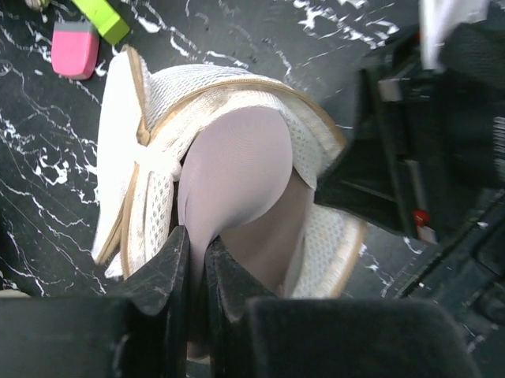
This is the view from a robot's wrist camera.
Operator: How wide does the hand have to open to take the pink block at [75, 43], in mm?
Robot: 46 millimeters
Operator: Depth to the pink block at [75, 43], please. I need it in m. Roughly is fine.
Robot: 0.34 meters
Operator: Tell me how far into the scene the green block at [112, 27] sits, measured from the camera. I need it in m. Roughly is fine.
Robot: 0.33 meters
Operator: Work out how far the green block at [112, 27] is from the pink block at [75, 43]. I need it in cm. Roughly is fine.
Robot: 4 centimeters
